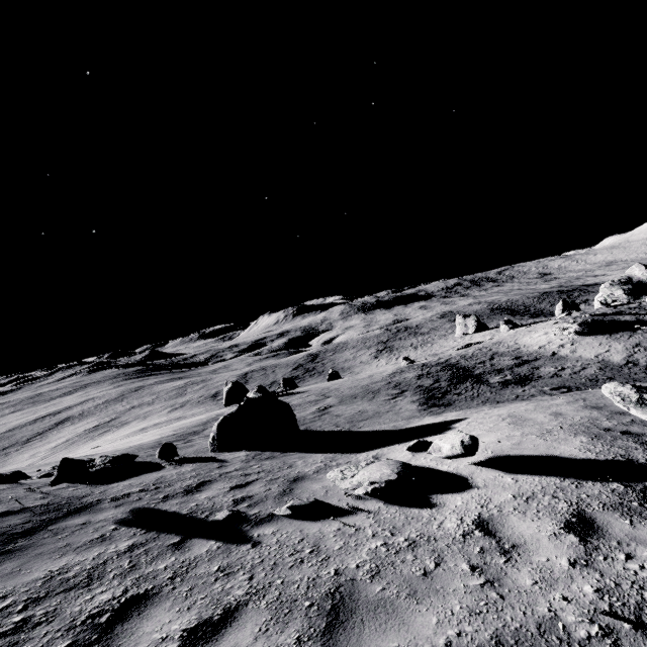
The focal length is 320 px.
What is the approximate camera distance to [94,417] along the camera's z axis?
7312cm

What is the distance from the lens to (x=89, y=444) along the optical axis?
49.8 m

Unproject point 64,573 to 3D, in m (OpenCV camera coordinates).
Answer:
(-3.22, 3.11, 4.02)

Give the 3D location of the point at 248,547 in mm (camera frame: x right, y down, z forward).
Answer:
(-1000, 2974, 4297)

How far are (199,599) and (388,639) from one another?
1943mm

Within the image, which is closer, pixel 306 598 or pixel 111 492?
pixel 306 598

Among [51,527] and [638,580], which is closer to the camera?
[638,580]

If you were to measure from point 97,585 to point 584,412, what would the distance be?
1056cm

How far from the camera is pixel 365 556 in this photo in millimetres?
3840

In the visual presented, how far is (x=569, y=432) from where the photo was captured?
22.9 ft

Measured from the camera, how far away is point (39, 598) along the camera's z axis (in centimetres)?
355

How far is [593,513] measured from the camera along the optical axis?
3984 millimetres

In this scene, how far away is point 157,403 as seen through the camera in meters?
70.0

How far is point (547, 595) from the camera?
9.56 feet

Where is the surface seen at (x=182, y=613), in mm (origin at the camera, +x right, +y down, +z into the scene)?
(-1366, 2805, 3133)

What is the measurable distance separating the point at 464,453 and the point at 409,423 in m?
7.19

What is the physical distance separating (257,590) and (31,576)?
3.01 meters

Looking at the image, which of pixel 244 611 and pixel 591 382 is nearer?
pixel 244 611

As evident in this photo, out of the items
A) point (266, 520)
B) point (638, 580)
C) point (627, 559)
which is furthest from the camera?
point (266, 520)

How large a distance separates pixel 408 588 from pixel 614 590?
5.79ft

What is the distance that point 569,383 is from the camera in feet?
55.5

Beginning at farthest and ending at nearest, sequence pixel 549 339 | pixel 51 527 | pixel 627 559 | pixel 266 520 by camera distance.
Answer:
1. pixel 549 339
2. pixel 51 527
3. pixel 266 520
4. pixel 627 559

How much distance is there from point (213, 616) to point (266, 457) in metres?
6.46
